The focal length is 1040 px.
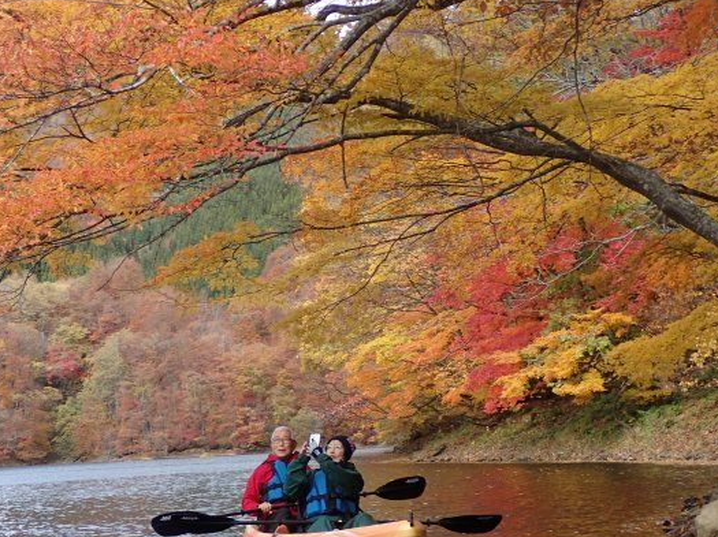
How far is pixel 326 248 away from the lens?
12.1 metres

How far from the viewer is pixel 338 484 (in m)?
10.6

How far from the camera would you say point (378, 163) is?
389 inches

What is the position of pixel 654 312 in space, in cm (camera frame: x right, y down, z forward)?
(605, 90, 2182)

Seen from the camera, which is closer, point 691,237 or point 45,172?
point 45,172

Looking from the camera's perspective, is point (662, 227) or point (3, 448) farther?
point (3, 448)

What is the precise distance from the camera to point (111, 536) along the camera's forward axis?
16202 millimetres

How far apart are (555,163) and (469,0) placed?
165 centimetres

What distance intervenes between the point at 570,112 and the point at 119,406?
5786 cm

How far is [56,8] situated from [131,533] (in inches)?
433

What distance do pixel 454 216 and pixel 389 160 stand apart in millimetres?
1996

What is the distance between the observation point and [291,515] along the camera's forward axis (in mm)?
11474

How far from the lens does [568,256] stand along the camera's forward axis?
70.5 feet

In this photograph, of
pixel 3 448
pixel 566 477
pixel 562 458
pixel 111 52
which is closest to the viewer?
pixel 111 52

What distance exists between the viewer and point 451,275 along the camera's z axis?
23033mm

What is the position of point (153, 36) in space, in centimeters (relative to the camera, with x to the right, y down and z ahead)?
(-133, -150, 670)

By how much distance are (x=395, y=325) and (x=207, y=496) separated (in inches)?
267

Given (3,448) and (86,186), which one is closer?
(86,186)

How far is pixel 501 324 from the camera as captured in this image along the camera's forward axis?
2479 centimetres

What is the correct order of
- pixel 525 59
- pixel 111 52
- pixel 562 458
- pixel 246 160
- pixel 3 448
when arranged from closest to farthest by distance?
pixel 111 52 → pixel 246 160 → pixel 525 59 → pixel 562 458 → pixel 3 448

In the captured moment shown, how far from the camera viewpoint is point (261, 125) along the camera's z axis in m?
7.52

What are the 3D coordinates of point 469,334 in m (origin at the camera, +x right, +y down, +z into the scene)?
(2.65, 1.58, 25.24)

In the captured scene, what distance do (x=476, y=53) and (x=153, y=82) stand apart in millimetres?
2933
